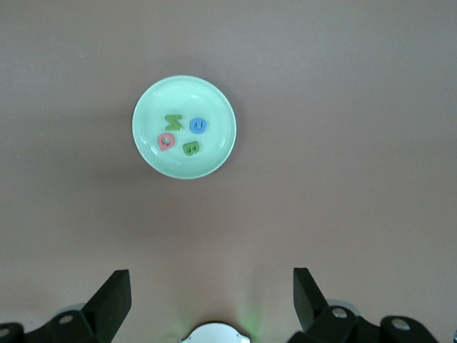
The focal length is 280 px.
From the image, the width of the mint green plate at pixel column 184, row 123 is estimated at 19.7 centimeters.
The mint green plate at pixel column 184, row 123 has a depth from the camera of 54.8 centimeters.
